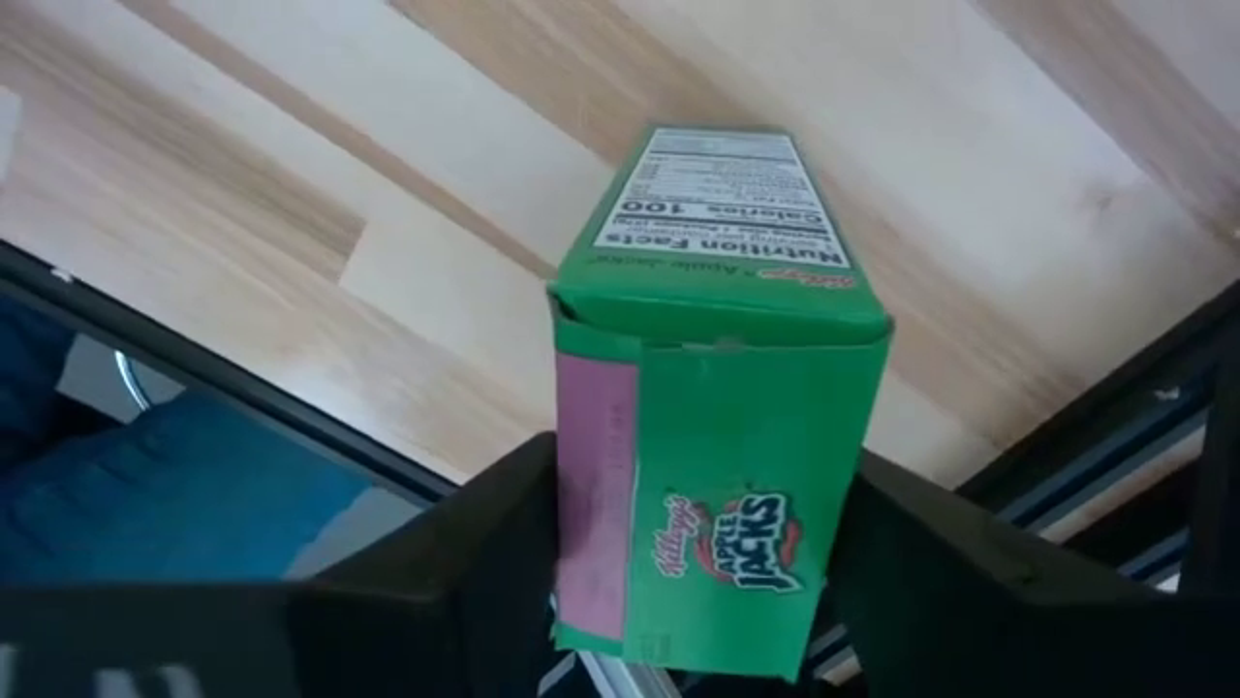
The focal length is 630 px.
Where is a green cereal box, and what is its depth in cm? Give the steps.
Location: (725, 322)
Edge pixels: (558, 387), (869, 411)
Size in the image = sqrt((869 - 558)^2 + (411 - 387)^2) = 312 px
Real size: about 3.8 cm
Depth = focal length * real size / size in the image = 630 * 3.8 / 312 = 7.7 cm
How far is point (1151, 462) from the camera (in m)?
0.212
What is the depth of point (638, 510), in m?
0.087
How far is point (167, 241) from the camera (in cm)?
21.2
